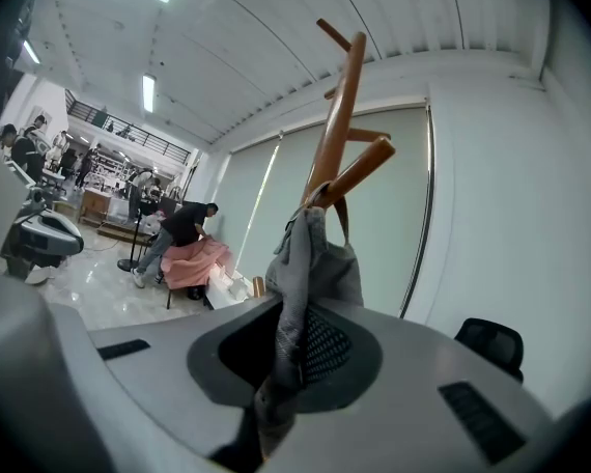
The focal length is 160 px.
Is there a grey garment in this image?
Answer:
Yep
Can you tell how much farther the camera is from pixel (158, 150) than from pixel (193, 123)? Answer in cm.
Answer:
About 287 cm
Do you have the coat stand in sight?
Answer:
Yep
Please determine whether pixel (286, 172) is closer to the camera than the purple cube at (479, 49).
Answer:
Can't see any purple cube
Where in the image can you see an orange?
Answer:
Not found
